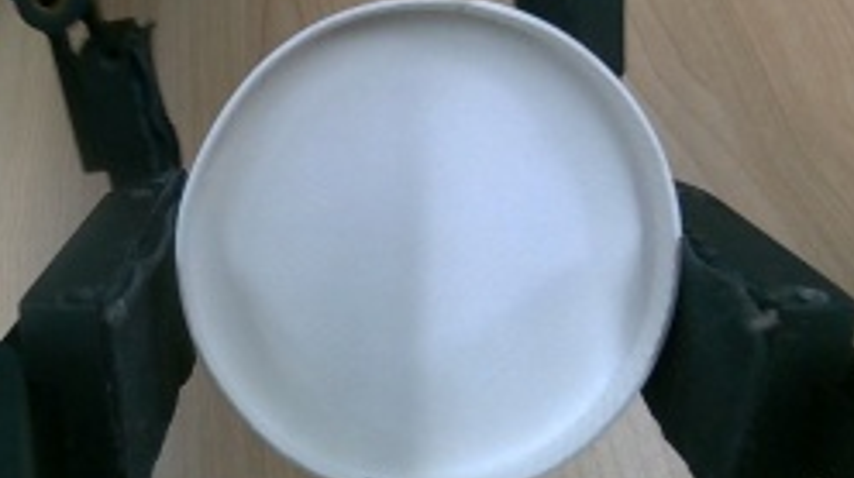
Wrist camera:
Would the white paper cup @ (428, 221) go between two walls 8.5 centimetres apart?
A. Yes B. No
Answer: A.
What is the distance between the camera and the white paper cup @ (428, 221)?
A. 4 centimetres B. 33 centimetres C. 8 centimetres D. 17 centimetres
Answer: C.
